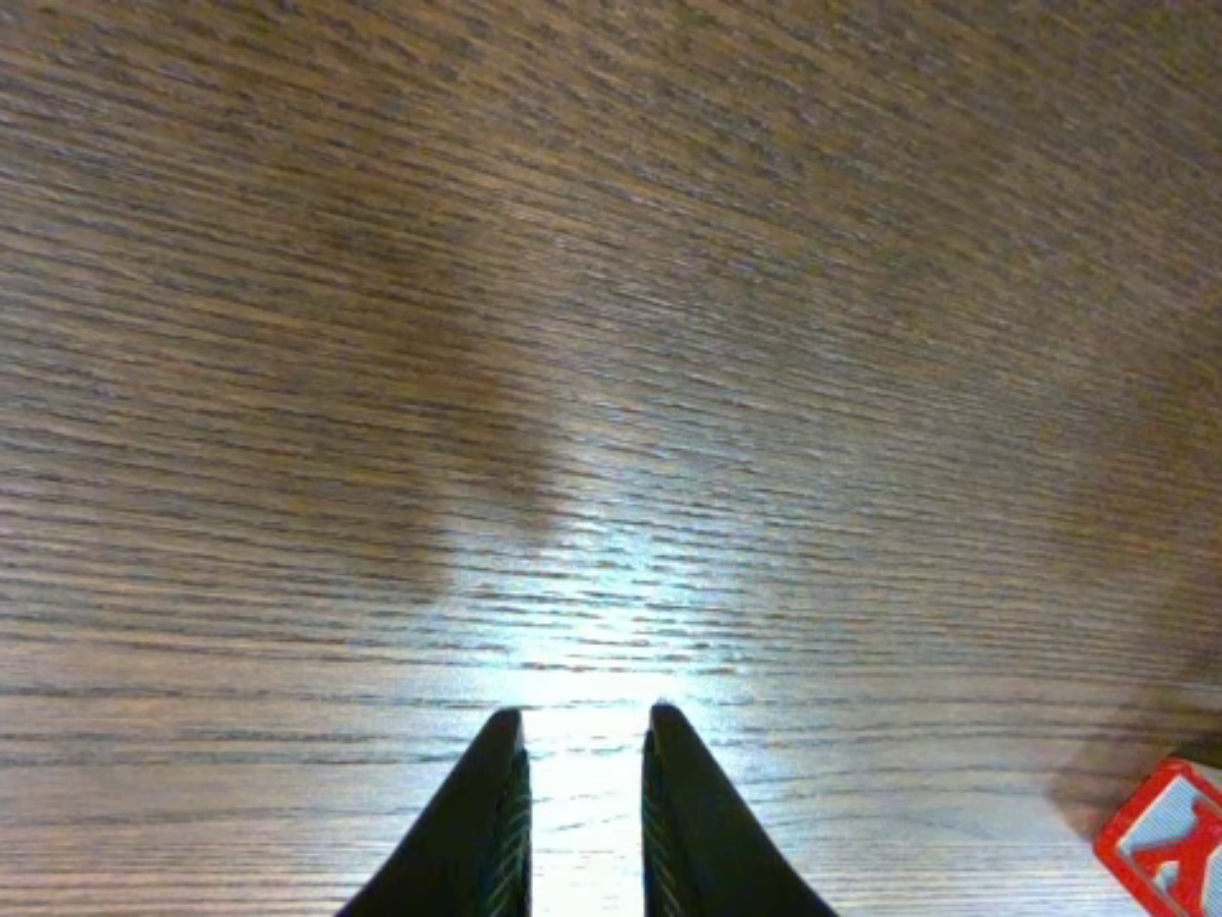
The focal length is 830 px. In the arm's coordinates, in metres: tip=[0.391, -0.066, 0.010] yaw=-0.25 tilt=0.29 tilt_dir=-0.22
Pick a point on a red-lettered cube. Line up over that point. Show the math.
Red-lettered cube: at (1202, 841)
Where the gripper would land: (543, 642)
Error right in the picture ~ 0.138 m
Error up in the picture ~ -0.073 m
Picture right, in the arm's axes = (cos(yaw), sin(yaw)) = (cos(-0.25), sin(-0.25)) = (0.969, -0.247)
Picture up, in the arm's axes = (-sin(yaw), cos(yaw)) = (0.247, 0.969)
Move = error right * picture right + error up * picture up = 0.138 * (0.969, -0.247) + (-0.073) * (0.247, 0.969) = (0.116, -0.105) m
Goal = tip + move = (0.391, -0.066) + (0.116, -0.105) = (0.507, -0.171) m
Length of the move = sqrt(0.116**2 + (-0.105)**2) = 0.156 m
Already lined up (within 0.02 m)? 0.156 >= 0.02, so no
